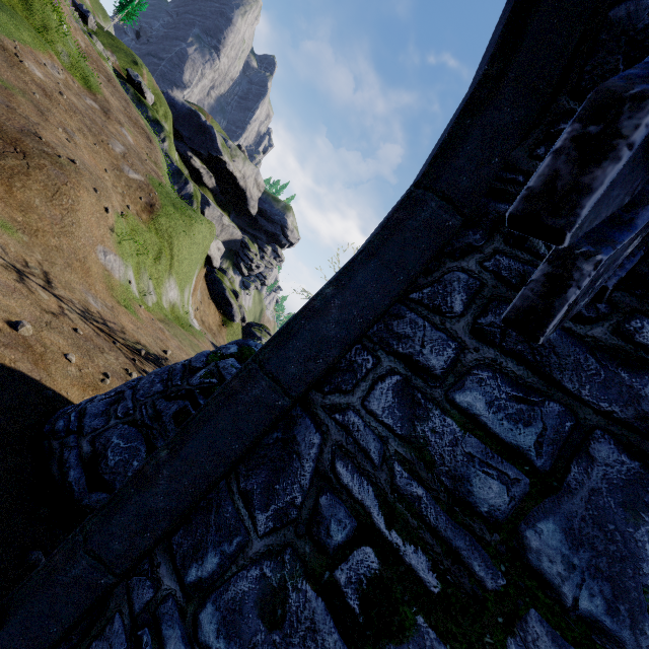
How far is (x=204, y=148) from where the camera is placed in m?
61.6

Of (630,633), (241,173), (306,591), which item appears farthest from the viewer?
(241,173)

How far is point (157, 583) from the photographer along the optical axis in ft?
5.71

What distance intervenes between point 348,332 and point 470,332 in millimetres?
656

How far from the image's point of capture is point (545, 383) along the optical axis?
146 cm

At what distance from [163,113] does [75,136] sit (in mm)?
47384

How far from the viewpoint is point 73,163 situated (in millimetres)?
13195

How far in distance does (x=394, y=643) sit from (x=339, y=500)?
1.75 feet

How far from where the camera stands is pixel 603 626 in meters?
1.06

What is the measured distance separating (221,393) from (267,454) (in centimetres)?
44

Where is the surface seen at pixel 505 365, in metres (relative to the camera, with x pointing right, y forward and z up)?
(0.87, 1.56, -0.20)

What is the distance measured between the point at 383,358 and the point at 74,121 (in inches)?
942

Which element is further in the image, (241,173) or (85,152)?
(241,173)

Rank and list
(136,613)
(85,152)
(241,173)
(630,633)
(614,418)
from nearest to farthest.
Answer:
(630,633), (614,418), (136,613), (85,152), (241,173)

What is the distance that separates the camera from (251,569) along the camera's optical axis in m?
1.58

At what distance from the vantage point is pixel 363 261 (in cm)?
196

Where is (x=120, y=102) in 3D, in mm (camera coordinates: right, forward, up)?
(-19038, 30234, 20644)

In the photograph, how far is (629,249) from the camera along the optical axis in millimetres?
1156

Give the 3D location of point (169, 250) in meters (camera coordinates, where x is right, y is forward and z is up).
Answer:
(-10.31, 21.62, 4.90)

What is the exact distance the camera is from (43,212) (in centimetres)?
1081

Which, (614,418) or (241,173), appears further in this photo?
(241,173)

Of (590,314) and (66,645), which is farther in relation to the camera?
(66,645)

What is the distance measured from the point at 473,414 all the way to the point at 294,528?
1.03 m
